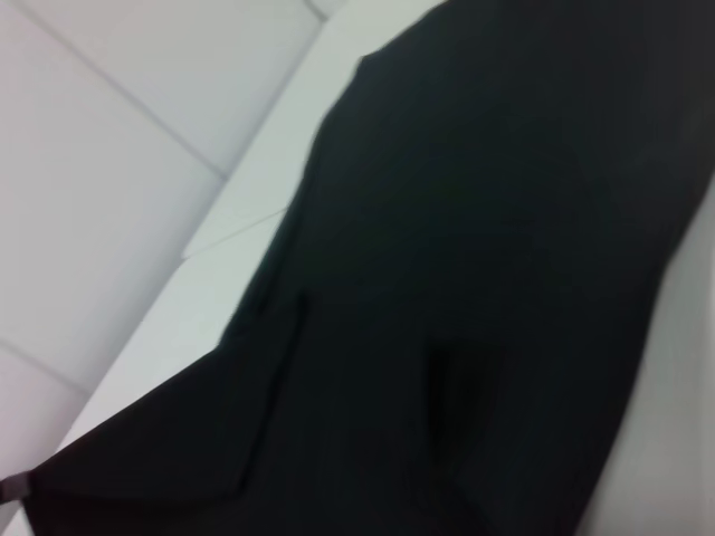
Query: Give me the direct distance from the spot at (154, 277) to the spot at (110, 342). Measure in millimeters.
Result: Around 116 millimeters.
Query: Give me the direct distance from the spot at (230, 218) to the spot at (54, 200). Measure in millimeters.
Result: Around 249 millimeters.
Query: Give me the direct distance from the spot at (136, 99) to the spot at (665, 505). Measure in millimeters.
Result: Around 974 millimeters.
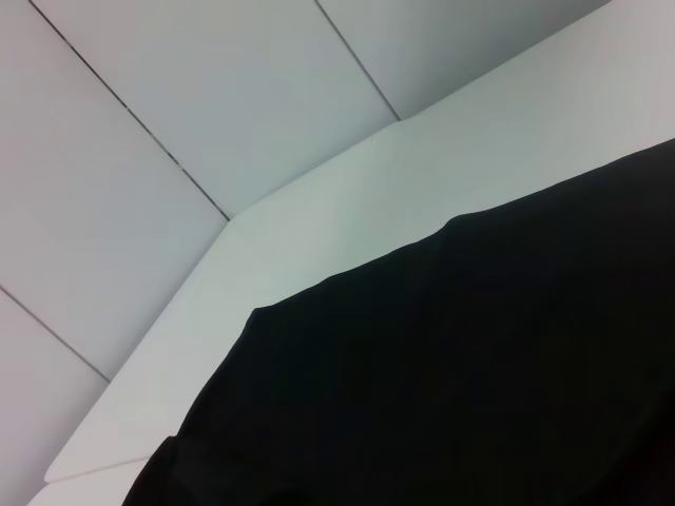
Query: Give me the direct distance from the spot at (641, 215) to the spot at (601, 448). Measure in millimeters.
Result: Around 192 millimeters.
Query: Give me the direct distance from the spot at (529, 246) to the spot at (60, 92). Measure in millimeters.
Result: Around 861 millimeters.
Query: Give me the direct distance from the spot at (280, 36) to the spot at (578, 371). Measure in millimeters.
Result: Around 784 millimeters.
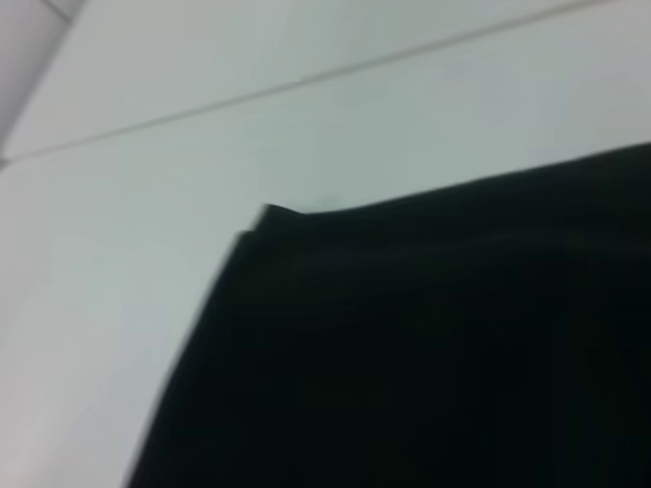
Query: Give me the direct distance from the spot at (268, 15) to the spot at (396, 27). Measure in millimeters.
Result: Around 141 millimeters.
Query: Give me the direct distance from the spot at (108, 94) to the spot at (598, 474). Measure in millimeters.
Result: Around 546 millimeters.
Query: Give me the direct distance from the spot at (493, 280) to the spot at (86, 89). Measure in millimeters.
Result: Around 530 millimeters.
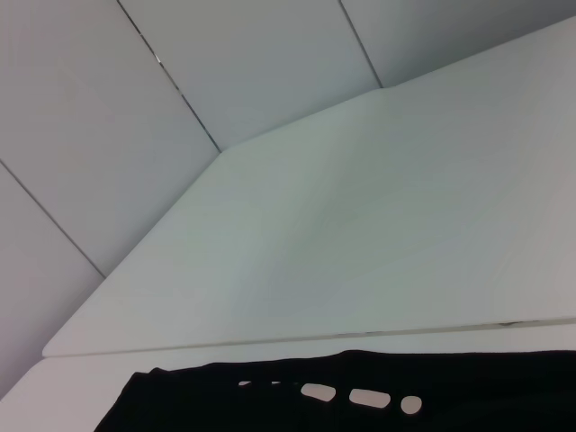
Query: Give me the direct distance from the spot at (173, 130) to the spot at (331, 166). Measure in millimeters.
Result: Around 470 millimeters.
Query: Give me the direct distance from the spot at (324, 268) to the spot at (256, 114). Measure in millimeters.
Result: Around 638 millimeters.
Query: Give me the direct distance from the spot at (61, 200) to the spot at (123, 383). Measure in millimeters.
Result: Around 453 millimeters.
